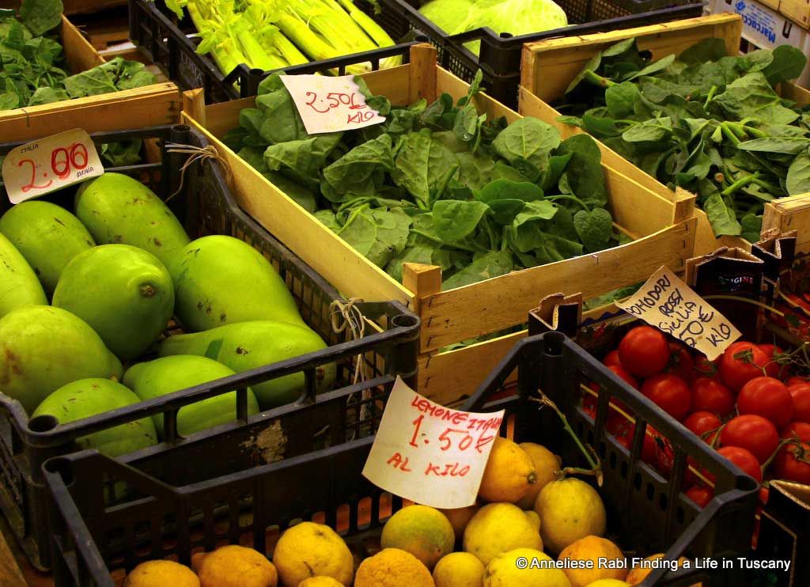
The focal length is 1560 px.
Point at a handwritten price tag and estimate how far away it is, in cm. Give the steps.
Location: (431, 450)
Endpoints: (374, 439), (486, 461)
Apparent size = sqrt((486 - 374)^2 + (461 - 439)^2) = 114 px
Real size ≈ 8.7 cm
Distance from the camera = focal length * real size / apparent size = 1560 * 8.7 / 114 = 119.1 cm
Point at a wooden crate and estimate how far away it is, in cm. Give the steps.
Location: (426, 280)
Endpoints: (187, 118), (681, 268)
Apparent size = sqrt((681 - 187)^2 + (268 - 118)^2) = 516 px
Real size ≈ 47.9 cm
Distance from the camera = focal length * real size / apparent size = 1560 * 47.9 / 516 = 144.8 cm
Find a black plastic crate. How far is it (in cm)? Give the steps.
Location: (350, 493)
Endpoints: (54, 513), (748, 479)
Apparent size = sqrt((748 - 54)^2 + (513 - 479)^2) = 695 px
Real size ≈ 52.4 cm
Distance from the camera = focal length * real size / apparent size = 1560 * 52.4 / 695 = 117.6 cm
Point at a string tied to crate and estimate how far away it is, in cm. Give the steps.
Location: (355, 332)
Endpoints: (345, 303), (365, 419)
Apparent size = sqrt((365 - 345)^2 + (419 - 303)^2) = 118 px
Real size ≈ 10.1 cm
Distance from the camera = focal length * real size / apparent size = 1560 * 10.1 / 118 = 133.5 cm
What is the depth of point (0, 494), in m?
1.249
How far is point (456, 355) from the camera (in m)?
1.378
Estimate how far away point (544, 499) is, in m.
1.187
